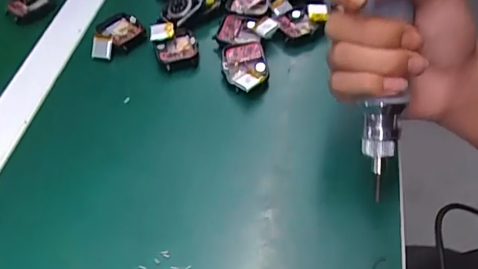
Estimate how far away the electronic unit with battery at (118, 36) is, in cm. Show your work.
Endpoints: (91, 55), (144, 27)
True size ≈ 5.8 cm
Apparent size = √((144 − 91)² + (55 − 27)²) = 60 px
Focal length ≈ 440 px
Distance = focal length × true size ÷ apparent size = 440 × 5.8 ÷ 60 = 42.5 cm
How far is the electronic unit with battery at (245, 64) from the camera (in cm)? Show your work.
Endpoints: (246, 43), (246, 92)
True size ≈ 4.4 cm
Apparent size = 92 − 43 = 49 px
Distance = focal length × true size ÷ apparent size = 440 × 4.4 ÷ 49 = 39.5 cm
